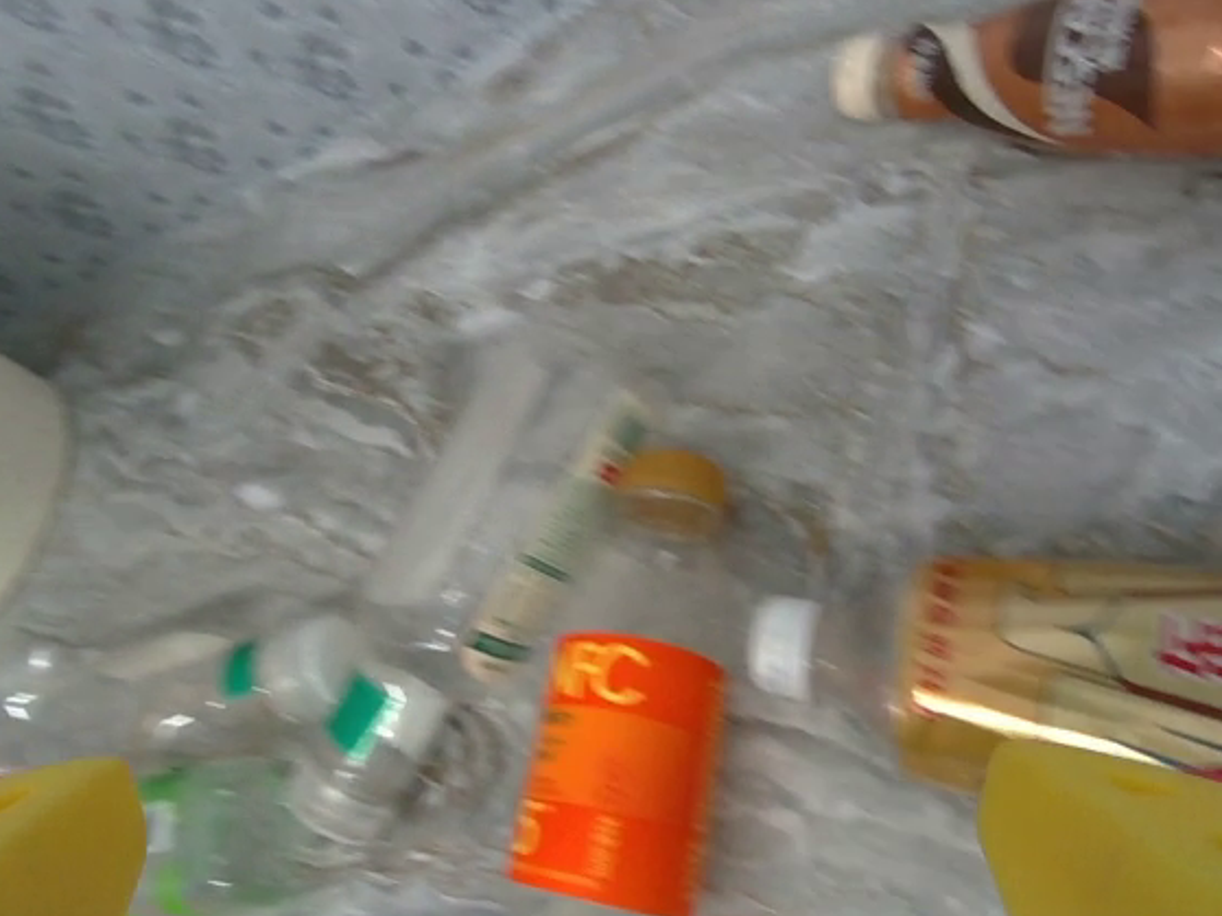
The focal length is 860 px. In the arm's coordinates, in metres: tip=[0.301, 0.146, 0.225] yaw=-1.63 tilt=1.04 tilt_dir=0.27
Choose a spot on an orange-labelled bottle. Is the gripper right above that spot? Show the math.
Orange-labelled bottle: pixel (619, 774)
Spot straight below the gripper: (900, 880)
Offset right in the image ≈ -0.062 m
Offset up in the image ≈ 0.027 m
Image right, in the arm's axes = (cos(yaw), sin(yaw)) = (cos(-1.63), sin(-1.63)) = (-0.059, -0.998)
Image up, in the arm's axes = (-sin(yaw), cos(yaw)) = (0.998, -0.059)
Move = offset right × image right + offset up × image up = -0.062 × (-0.059, -0.998) + 0.027 × (0.998, -0.059) = (0.031, 0.060) m
Goal = tip + move = (0.301, 0.146) + (0.031, 0.060) = (0.332, 0.206) m
Distance to move = √(0.031² + 0.060²) = 0.068 m
Lined up (within 0.02 m)? 0.068 ≥ 0.02, so no
